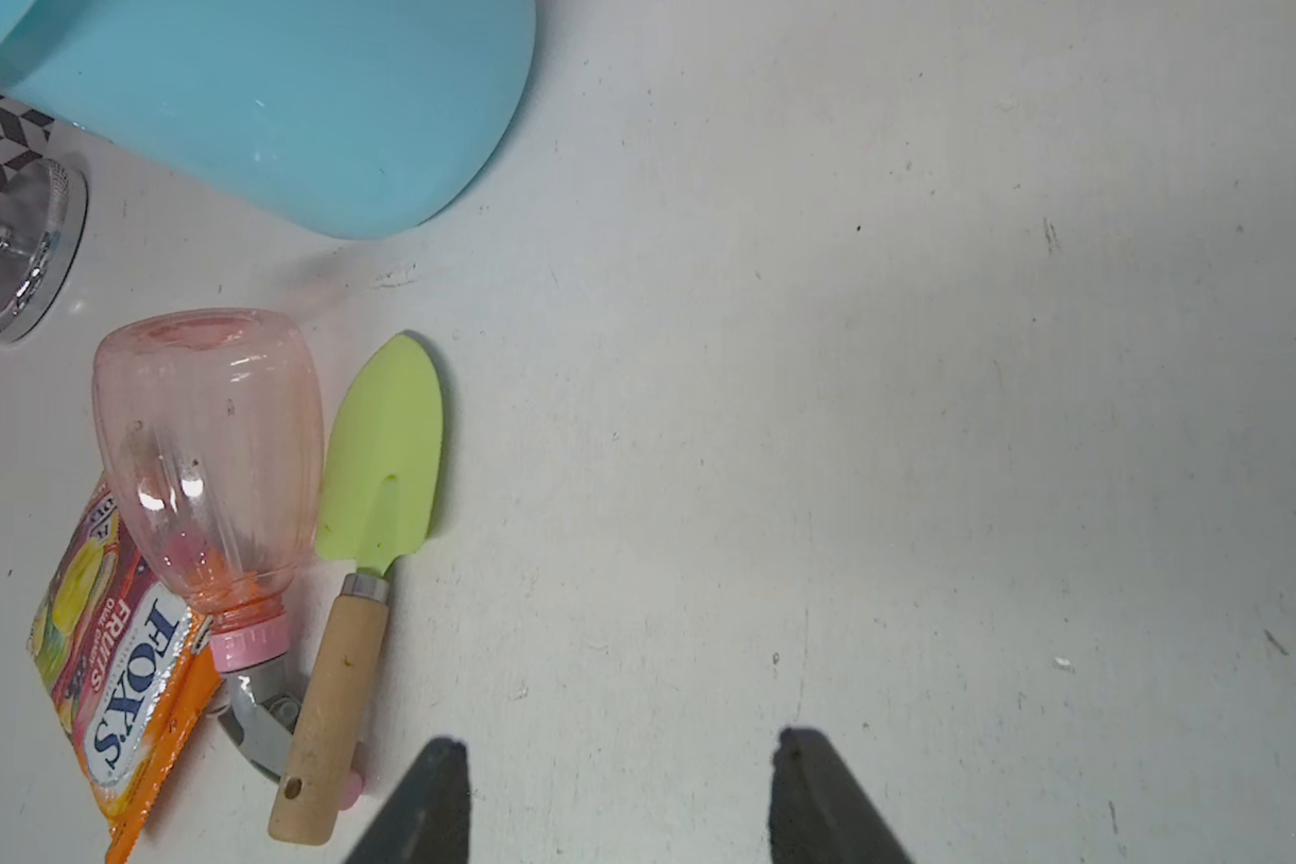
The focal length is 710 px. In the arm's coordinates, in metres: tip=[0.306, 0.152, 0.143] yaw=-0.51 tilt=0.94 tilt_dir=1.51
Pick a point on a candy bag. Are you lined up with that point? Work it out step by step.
Candy bag: pixel (122, 679)
Where the gripper would land if lowered vertically: (568, 752)
Error right in the image ≈ -0.309 m
Error up in the image ≈ -0.008 m (measured parallel to the ground, though from here the point appears above the landing spot)
Image right, in the arm's axes = (cos(yaw), sin(yaw)) = (cos(-0.51), sin(-0.51)) = (0.873, -0.488)
Image up, in the arm's axes = (-sin(yaw), cos(yaw)) = (0.488, 0.873)
Move = error right · image right + error up · image up = -0.309 · (0.873, -0.488) + (-0.008) · (0.488, 0.873) = (-0.274, 0.144) m
Goal = tip + move = (0.306, 0.152) + (-0.274, 0.144) = (0.032, 0.296) m
Distance to move = √((-0.274)² + 0.144²) = 0.310 m
Lined up (within 0.02 m)? 0.310 ≥ 0.02, so no
